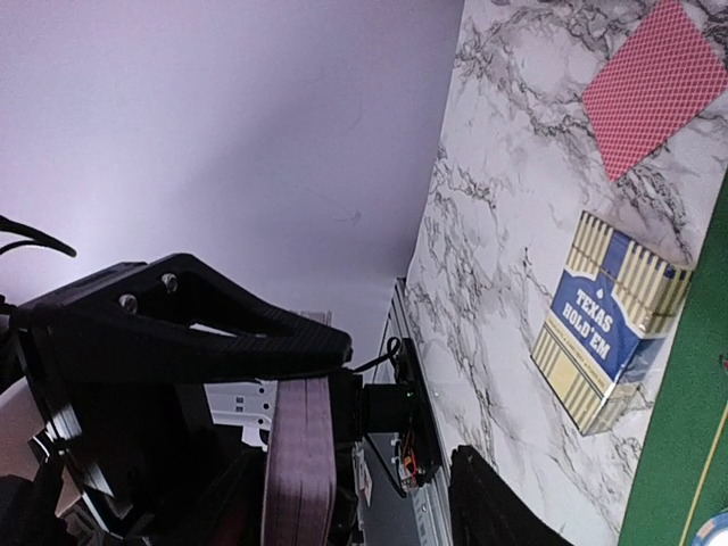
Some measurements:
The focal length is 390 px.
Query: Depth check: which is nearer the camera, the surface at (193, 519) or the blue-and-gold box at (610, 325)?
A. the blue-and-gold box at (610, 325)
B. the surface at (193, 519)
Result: B.
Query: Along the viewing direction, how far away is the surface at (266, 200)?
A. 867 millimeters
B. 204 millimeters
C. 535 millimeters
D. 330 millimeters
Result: C.
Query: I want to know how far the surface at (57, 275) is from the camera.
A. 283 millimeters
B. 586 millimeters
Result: B.
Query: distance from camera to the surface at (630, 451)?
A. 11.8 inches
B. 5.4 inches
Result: B.
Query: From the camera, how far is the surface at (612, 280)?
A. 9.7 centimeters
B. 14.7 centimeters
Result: B.
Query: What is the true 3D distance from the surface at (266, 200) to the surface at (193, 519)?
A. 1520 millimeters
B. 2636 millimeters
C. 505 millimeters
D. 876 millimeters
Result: C.
